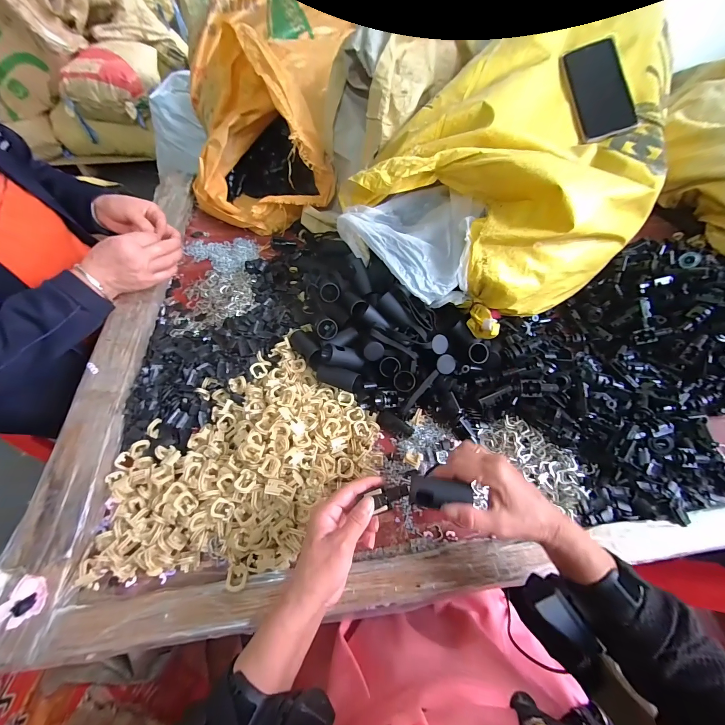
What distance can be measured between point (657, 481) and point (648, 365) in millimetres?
207

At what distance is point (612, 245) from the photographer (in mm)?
461

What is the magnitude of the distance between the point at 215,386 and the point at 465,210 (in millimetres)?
473

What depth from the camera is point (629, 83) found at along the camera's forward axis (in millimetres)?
483

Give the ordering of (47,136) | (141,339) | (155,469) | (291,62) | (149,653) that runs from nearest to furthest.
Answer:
(155,469)
(141,339)
(149,653)
(291,62)
(47,136)

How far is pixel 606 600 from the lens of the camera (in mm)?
272

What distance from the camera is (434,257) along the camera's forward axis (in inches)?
18.94

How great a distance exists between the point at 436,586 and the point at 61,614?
15.89 inches

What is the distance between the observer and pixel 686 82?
2.646 feet

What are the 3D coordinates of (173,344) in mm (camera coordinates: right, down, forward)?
(-315, -29, 521)

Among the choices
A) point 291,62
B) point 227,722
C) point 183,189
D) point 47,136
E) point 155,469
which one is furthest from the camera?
point 47,136

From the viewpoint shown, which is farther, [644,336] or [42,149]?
[42,149]

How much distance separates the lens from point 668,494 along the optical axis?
416 mm

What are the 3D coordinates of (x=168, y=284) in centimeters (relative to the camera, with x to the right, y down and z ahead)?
(-37.3, -15.0, 60.4)

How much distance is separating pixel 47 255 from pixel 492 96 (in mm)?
746

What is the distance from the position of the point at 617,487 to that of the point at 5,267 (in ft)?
2.95

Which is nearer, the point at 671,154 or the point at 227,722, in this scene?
the point at 227,722

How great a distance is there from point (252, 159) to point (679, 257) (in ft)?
3.00

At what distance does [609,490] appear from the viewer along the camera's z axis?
0.43 m

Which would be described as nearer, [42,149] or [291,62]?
[291,62]

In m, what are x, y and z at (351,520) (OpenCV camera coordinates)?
(-0.011, 0.151, 0.299)

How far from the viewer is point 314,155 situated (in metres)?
0.61

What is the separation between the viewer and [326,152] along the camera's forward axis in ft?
2.08
